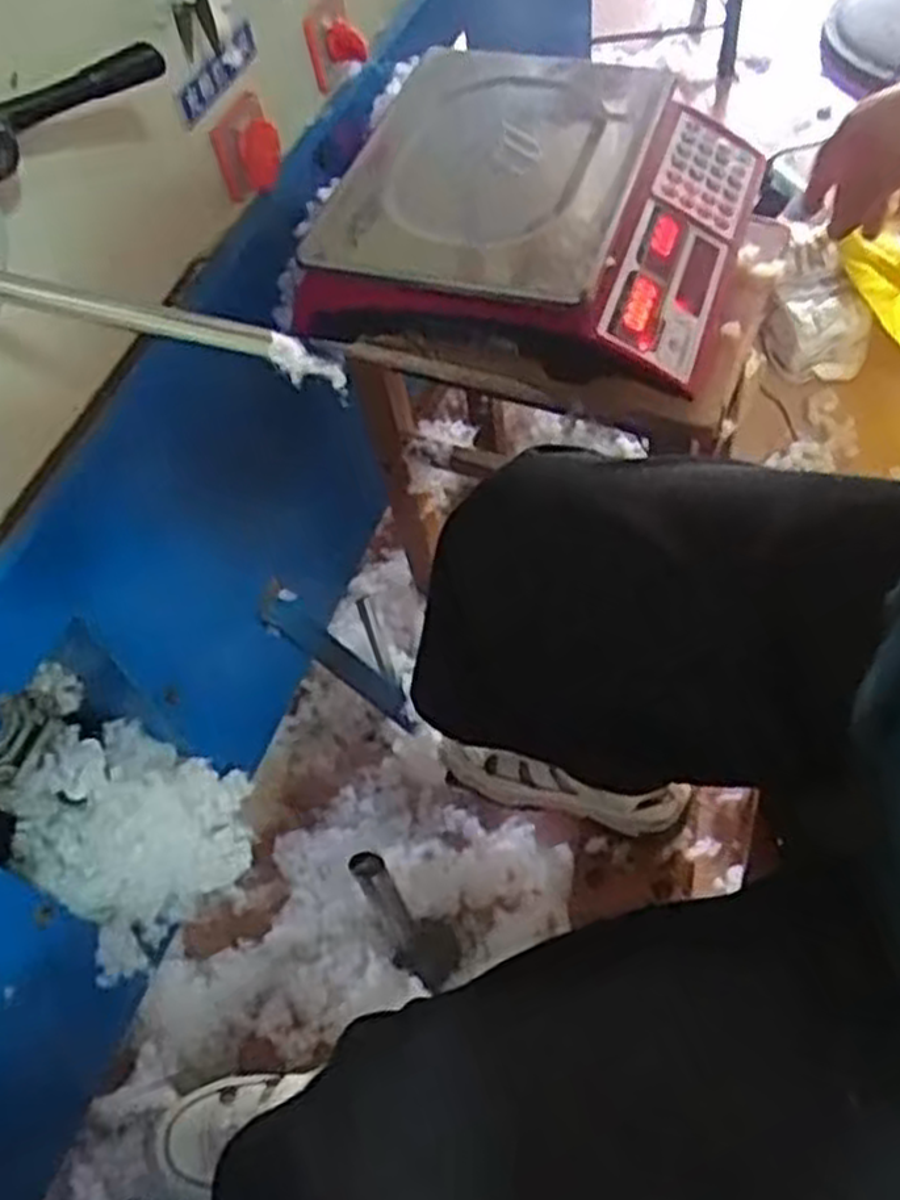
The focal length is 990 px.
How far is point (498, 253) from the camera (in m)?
0.79
